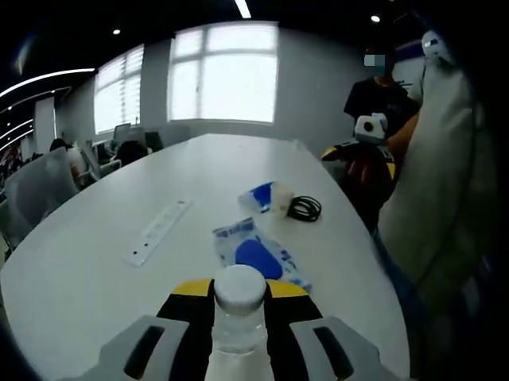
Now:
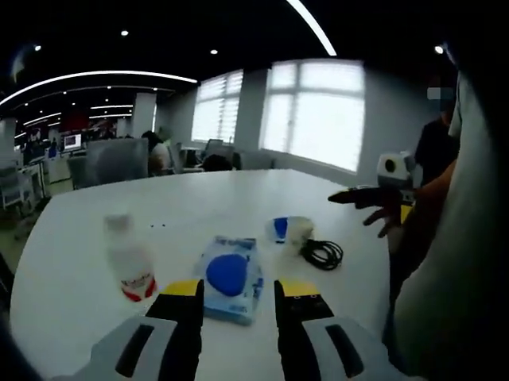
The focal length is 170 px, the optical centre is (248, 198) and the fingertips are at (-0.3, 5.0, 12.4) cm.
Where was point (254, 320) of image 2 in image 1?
[310, 284]
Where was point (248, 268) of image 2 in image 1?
[266, 247]
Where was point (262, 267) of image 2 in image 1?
[274, 239]
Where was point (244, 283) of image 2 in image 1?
[278, 262]
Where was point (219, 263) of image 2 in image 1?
[243, 256]
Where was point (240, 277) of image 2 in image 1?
[270, 258]
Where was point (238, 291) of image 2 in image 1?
[281, 270]
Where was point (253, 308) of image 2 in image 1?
[302, 277]
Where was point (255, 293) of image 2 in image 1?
[292, 264]
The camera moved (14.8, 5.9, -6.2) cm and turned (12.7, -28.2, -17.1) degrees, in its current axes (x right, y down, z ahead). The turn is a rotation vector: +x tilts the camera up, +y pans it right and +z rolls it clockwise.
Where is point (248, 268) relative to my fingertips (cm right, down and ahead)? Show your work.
Same point in image 1: (266, 247)
Lens distortion: small
With the camera's turn undone = (266, 247) rotated by (-12.7, 28.2, 17.1) degrees = (342, 325)
Parallax in x = 342 - 248 = 94 px
Pixels from centre = 342 - 248 = 94 px
Depth = (focal length * move right - pixels from centre * move ahead) / parallax = (170 * 14.8 - 94 * (-6.2)) / 94 = (2516 - (-582.8)) / 94 = 3098.8 / 94 = 33.0 cm
Right of the camera ≈ 0.0 cm
Down from the camera ≈ 14.7 cm
From the fingertips = (right, down, depth) - fingertips = (0.0, 14.7, 33.0) - (-0.3, 5.0, 12.4) = (0.3, 9.7, 20.6) cm
Is that point where the fingertips would close? no
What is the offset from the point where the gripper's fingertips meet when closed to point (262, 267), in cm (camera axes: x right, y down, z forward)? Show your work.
Same point in image 1: (274, 239)
Lens distortion: small
With the camera's turn undone = (274, 239) rotated by (-12.7, 28.2, 17.1) degrees = (356, 320)
Parallax in x = 356 - 262 = 94 px
Pixels from centre = 356 - 248 = 108 px
Depth = (focal length * move right - pixels from centre * move ahead) / parallax = (170 * 14.8 - 108 * (-6.2)) / 94 = (2516 - (-669.6)) / 94 = 3185.6 / 94 = 33.9 cm
Right of the camera ≈ 3.0 cm
Down from the camera ≈ 14.7 cm
From the fingertips = (right, down, depth) - fingertips = (3.0, 14.7, 33.9) - (-0.3, 5.0, 12.4) = (3.3, 9.7, 21.5) cm
Is that point where the fingertips would close? no
